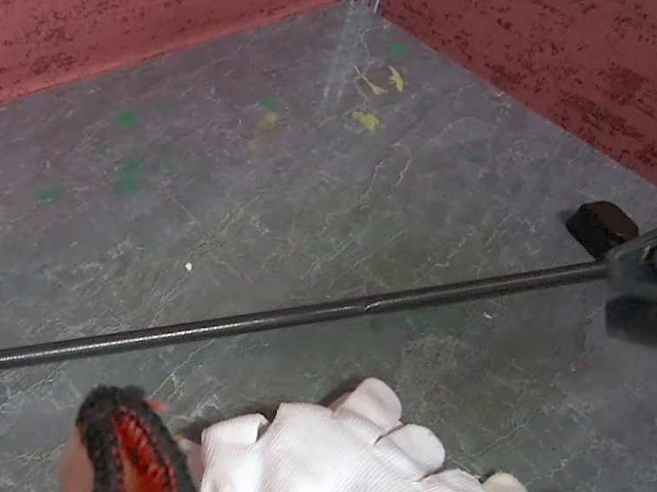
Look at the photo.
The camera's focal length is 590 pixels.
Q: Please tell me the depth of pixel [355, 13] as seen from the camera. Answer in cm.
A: 85.6
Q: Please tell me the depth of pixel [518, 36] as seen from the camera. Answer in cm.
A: 83.2
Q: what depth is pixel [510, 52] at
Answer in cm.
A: 84.3
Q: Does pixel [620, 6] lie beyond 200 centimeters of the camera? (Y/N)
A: N
